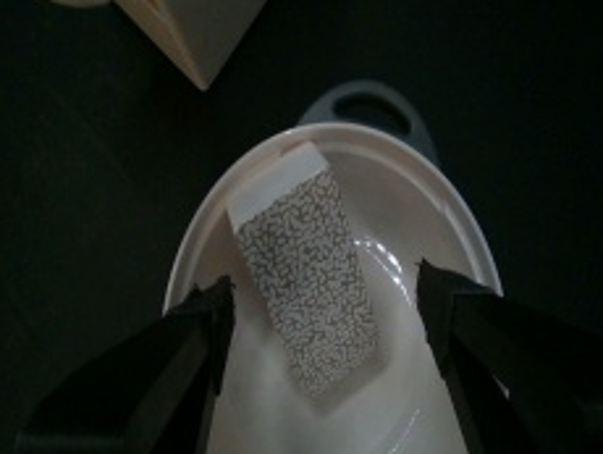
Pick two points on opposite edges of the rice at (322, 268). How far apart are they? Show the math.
Real span ~ 3.4 cm
Edges: (263, 293), (355, 255)
Apparent span = sqrt((355 - 263)**2 + (293 - 255)**2) = 100 px
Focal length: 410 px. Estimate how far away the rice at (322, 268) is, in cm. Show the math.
Depth = focal length * real span / apparent span = 410 * 3.4 / 100 = 13.9 cm
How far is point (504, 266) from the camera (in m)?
0.18
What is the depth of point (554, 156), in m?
0.19
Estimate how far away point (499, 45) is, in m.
0.20
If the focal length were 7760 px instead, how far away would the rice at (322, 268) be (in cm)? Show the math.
Depth = focal length * real span / apparent span = 7760 * 3.4 / 100 = 263.8 cm
